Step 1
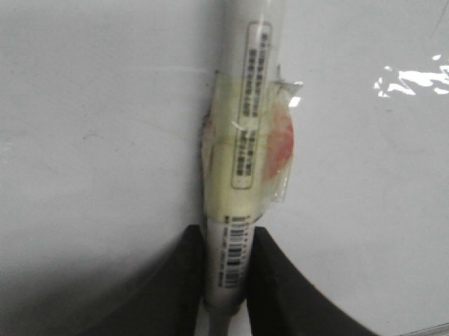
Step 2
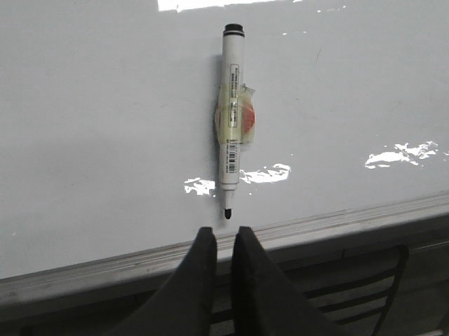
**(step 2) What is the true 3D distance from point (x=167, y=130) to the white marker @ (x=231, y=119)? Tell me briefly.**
approx 5 centimeters

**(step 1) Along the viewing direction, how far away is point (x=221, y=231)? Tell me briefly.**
The camera is 10 centimeters from point (x=221, y=231).

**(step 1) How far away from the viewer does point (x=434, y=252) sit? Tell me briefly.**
Looks like 14 centimeters.

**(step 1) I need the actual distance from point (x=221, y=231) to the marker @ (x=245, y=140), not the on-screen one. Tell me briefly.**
3 centimeters or so.

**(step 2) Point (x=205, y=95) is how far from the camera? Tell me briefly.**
Around 26 centimeters.

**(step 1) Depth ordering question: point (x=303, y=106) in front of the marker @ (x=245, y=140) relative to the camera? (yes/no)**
no

